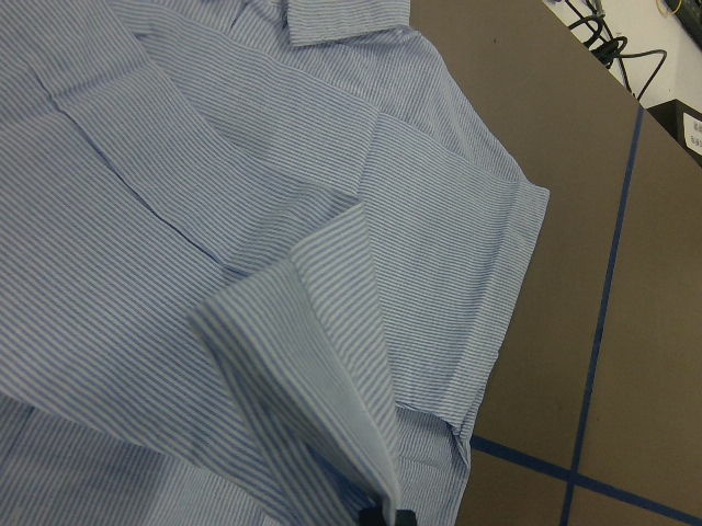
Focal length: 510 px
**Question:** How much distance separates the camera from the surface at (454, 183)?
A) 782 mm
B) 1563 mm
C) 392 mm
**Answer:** C

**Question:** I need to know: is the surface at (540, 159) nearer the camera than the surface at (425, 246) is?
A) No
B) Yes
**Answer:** A

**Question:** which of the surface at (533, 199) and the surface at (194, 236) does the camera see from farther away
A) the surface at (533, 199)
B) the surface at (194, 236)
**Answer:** A

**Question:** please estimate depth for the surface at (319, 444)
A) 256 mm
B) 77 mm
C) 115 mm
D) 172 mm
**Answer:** D

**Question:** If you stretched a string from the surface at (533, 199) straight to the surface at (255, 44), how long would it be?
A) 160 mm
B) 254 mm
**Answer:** B

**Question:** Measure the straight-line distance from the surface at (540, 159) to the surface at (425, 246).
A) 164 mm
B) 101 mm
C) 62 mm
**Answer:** A

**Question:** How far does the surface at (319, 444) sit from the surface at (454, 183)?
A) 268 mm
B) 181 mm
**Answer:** A

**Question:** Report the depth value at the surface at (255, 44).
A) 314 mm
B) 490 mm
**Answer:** A

